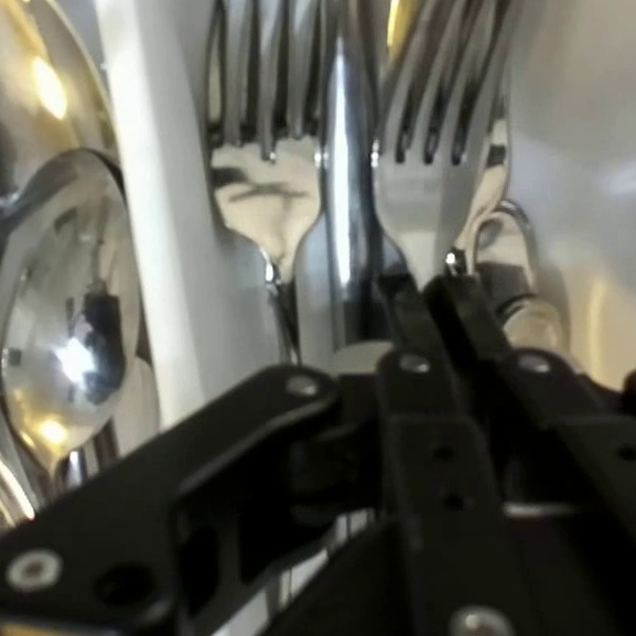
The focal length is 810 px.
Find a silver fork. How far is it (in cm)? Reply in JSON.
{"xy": [261, 110], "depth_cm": 17.3}
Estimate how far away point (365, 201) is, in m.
0.18
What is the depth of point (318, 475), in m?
0.12
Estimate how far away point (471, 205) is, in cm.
17.4
